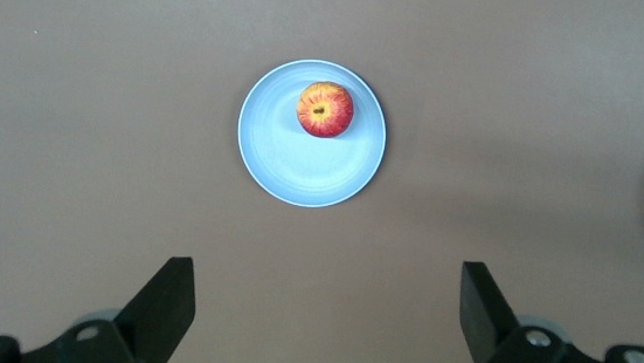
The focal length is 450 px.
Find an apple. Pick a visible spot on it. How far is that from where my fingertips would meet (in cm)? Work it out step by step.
Where the fingertips would meet: pixel (328, 287), depth ≈ 16.4 cm
Apple: pixel (325, 102), depth ≈ 56.6 cm
Forward = object depth - fingertip depth = 56.6 - 16.4 = 40.2 cm
Right of the fingertips ≈ -2.8 cm
Down from the fingertips ≈ -7.9 cm
Straight-line distance = √(forward² + right² + down²) = √(40.2² + (-2.8)² + (-7.9)²) = 41.1 cm
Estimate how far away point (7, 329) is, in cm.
68.5
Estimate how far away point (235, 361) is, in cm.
67.2
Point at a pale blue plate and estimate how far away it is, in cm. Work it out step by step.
Position in the image: (307, 170)
Edge pixels: (239, 133), (385, 133)
Span in pixels = 385 - 239 = 146 px
Physical span ≈ 19.8 cm
Distance = focal length · physical span / span in pixels = 450 · 19.8 / 146 = 61.0 cm
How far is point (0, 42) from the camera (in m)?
0.640
